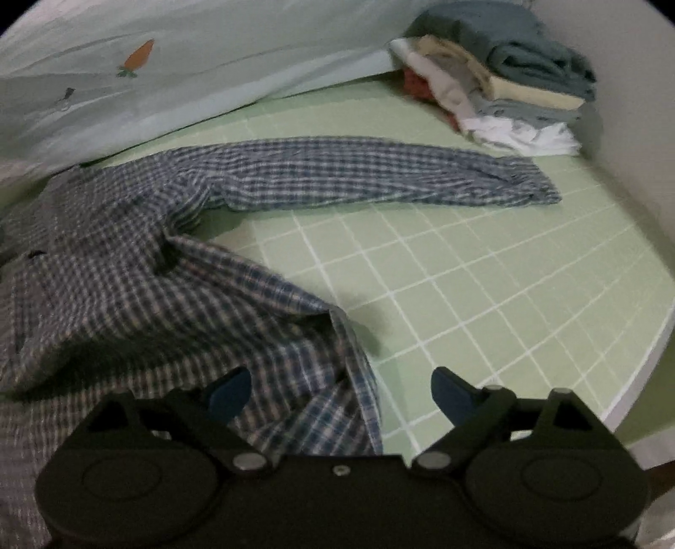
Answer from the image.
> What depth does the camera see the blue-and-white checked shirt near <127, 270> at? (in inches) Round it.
Approx. 8 inches.
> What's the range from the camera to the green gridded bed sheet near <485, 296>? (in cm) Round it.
Approx. 24 centimeters.
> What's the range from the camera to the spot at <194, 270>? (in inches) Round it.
Approx. 9 inches.
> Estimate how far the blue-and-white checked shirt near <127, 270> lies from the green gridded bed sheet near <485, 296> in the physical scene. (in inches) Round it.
Approx. 11 inches.
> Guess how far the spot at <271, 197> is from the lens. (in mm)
Approx. 265 millimeters.
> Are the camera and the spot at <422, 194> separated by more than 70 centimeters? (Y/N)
N.
